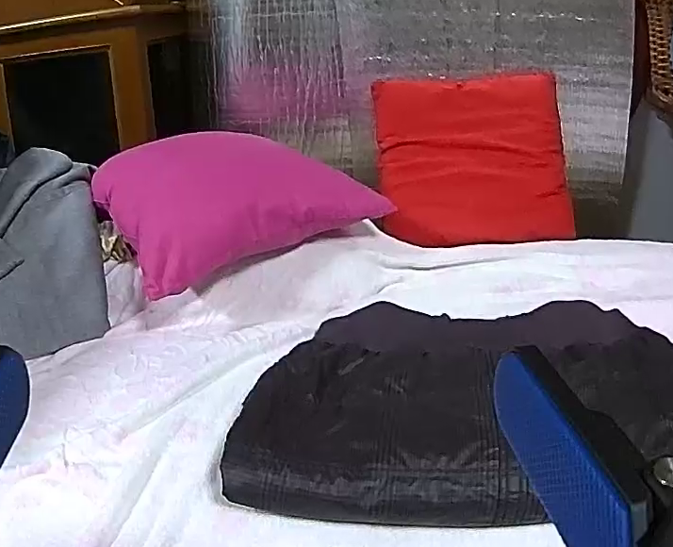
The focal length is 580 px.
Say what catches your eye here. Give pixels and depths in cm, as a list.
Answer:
- magenta pillow (230, 201): 79.8 cm
- dark quilted garment (400, 427): 51.6 cm
- red pillow (475, 158): 113.8 cm

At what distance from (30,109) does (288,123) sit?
1.952ft

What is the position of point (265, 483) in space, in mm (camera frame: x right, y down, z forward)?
(-56, 182, 476)

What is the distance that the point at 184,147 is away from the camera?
2.927ft

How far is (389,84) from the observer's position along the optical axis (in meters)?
1.21

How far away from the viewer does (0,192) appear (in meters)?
0.86

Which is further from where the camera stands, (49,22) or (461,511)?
(49,22)

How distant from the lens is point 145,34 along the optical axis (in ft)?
3.47

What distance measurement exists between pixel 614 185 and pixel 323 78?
29.13 inches

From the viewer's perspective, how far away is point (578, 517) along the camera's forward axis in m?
0.08

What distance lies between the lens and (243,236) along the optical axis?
31.34 inches

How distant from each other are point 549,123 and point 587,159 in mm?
177

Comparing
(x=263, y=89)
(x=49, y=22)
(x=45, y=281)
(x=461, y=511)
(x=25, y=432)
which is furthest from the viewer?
(x=263, y=89)

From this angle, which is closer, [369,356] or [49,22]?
[369,356]

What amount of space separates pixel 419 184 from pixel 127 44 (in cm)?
64.5

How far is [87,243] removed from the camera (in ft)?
2.75

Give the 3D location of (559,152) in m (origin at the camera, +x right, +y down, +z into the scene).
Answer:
(0.481, -0.241, 1.152)

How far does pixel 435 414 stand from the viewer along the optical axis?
1.731 feet
